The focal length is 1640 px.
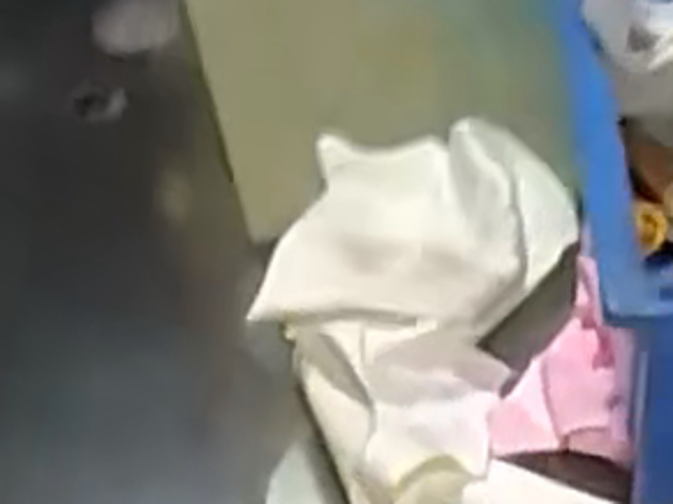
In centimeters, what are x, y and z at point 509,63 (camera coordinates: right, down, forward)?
(7.8, -8.5, 75.1)

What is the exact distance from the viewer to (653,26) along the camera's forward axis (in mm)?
586

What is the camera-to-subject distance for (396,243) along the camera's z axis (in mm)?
582

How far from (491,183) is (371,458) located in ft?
0.55

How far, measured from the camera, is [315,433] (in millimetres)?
530

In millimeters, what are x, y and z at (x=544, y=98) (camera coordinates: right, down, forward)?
(90, -66, 717)

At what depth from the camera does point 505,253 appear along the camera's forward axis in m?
0.58

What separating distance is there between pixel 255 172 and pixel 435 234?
0.22 m

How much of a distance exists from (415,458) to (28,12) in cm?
114.3

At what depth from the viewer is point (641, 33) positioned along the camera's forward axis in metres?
0.59

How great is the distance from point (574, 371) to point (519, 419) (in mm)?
26

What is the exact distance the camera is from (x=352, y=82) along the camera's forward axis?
0.78 m

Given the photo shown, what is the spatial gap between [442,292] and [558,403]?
6.6 cm

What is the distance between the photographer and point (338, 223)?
594mm

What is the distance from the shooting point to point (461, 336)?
21.83 inches

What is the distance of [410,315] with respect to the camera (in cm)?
55.0

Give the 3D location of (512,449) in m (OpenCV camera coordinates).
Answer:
(0.055, 0.062, 0.515)
